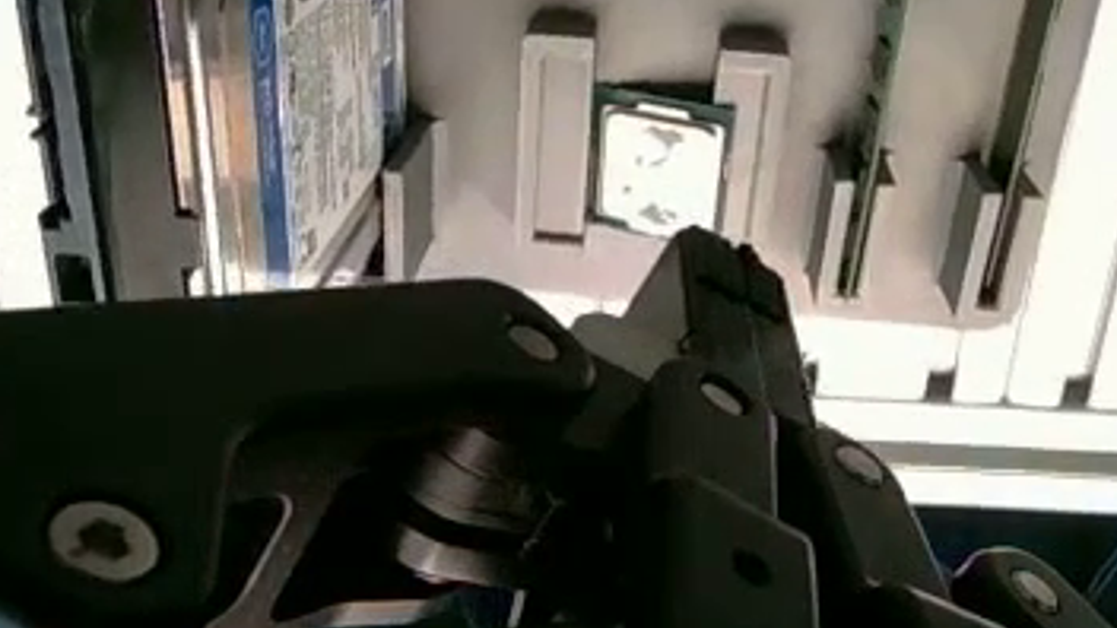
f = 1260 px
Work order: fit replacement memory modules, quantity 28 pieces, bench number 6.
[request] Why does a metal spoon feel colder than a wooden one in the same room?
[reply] Metal conducts heat away from your hand faster than wood does.
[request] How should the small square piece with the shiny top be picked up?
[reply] Hold it gently by its edges and avoid touching its underside.
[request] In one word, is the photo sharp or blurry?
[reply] Blurry
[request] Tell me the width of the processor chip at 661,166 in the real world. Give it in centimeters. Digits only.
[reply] 3.3
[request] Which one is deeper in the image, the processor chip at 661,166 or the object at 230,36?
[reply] processor chip
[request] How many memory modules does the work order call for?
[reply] 28 pieces
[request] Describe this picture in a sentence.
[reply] A black robotic gripper reaches over a pale tray holding a small square chip with a silvery top, some thin upright boards in slots, and a labelled item on the left.
